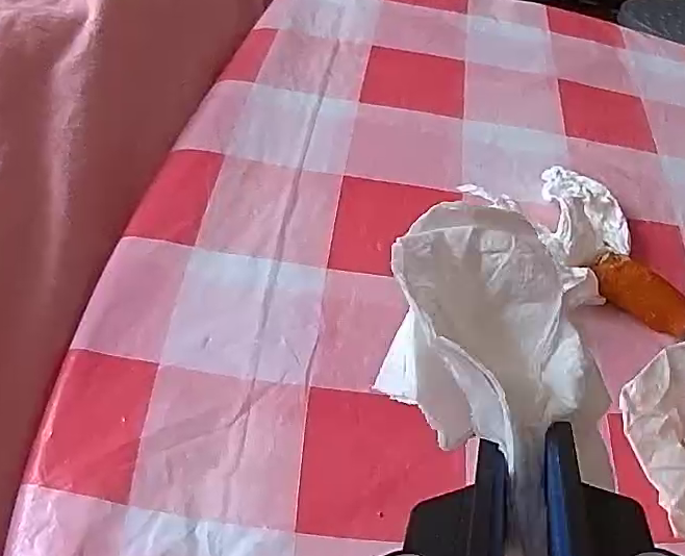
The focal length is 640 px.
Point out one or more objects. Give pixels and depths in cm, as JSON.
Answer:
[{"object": "white tissue", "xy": [481, 299], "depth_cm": 13.4}, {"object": "checked table", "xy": [413, 96], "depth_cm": 33.5}]

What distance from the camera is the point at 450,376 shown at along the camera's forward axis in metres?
0.131

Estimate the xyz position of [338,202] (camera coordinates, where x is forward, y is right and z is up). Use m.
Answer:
(0.285, -0.002, 0.033)

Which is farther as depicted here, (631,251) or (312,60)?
(312,60)

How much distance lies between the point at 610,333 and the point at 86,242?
222 mm

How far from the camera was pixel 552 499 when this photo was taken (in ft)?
0.313

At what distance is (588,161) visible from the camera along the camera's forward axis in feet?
1.032

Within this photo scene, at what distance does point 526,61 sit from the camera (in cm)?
36.6

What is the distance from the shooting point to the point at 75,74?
27.4 cm

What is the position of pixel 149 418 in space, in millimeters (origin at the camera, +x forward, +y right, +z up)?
(216, -70, -47)

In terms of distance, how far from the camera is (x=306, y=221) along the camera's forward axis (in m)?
0.276

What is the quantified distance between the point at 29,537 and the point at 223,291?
12.0cm

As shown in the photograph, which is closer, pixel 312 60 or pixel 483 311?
pixel 483 311

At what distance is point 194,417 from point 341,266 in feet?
0.286

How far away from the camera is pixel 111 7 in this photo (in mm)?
298

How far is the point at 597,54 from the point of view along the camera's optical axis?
1.247ft

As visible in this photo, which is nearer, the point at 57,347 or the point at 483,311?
the point at 483,311

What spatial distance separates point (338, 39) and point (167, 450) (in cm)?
25.5
